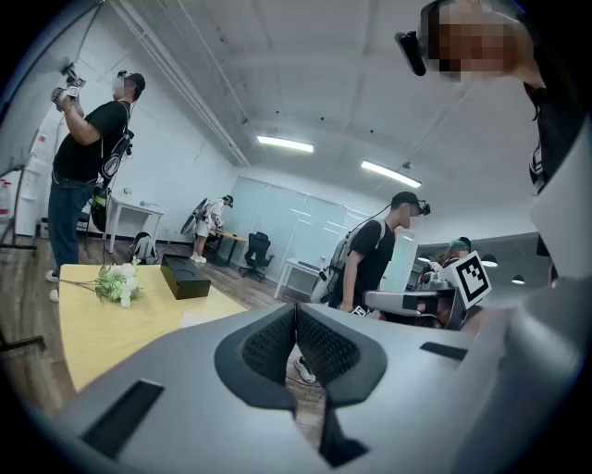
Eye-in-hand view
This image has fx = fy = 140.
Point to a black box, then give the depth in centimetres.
[185, 276], 48.2 cm
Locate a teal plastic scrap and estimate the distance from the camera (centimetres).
I can't spot any teal plastic scrap.
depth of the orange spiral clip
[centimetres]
This photo doesn't show any orange spiral clip.
